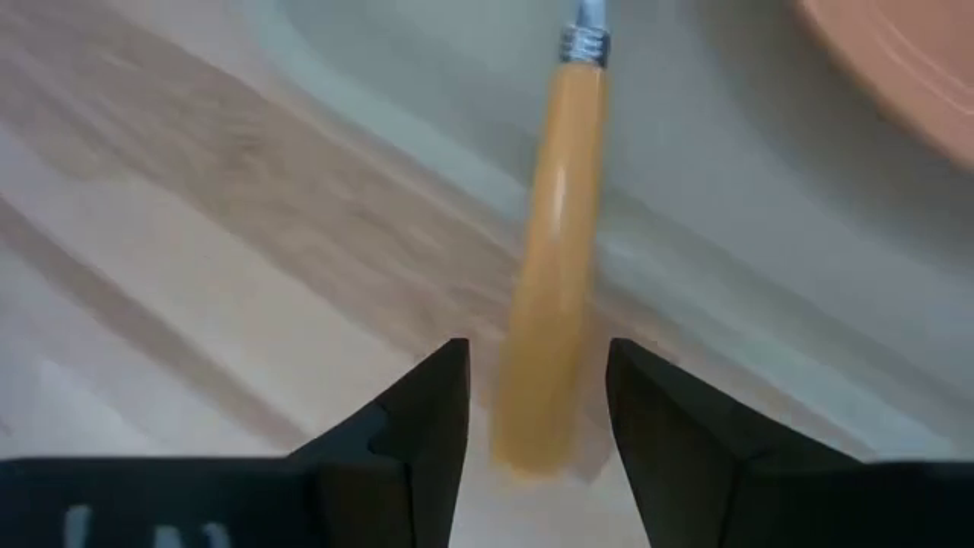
> To line the hand up with the orange handle at (x=550, y=309), how far left or right, and how far up or down? A rough figure will do.
0.00 m to the right; 0.01 m up
